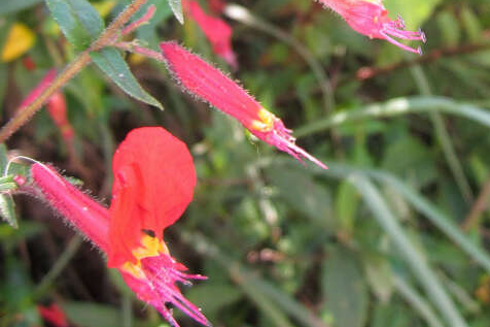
Tell me how wide the red petal at pixel (147, 187) is. Measure in mm. No need to be exact. Format: JSON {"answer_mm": 9}
What distance is the lance-shaped leaf at pixel (65, 0) from the camera at, in mm? No need to be exact. Format: JSON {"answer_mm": 137}
Determine the length of the red petal at pixel (147, 187). Measure in mm. No need to be exact. Format: JSON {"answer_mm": 15}
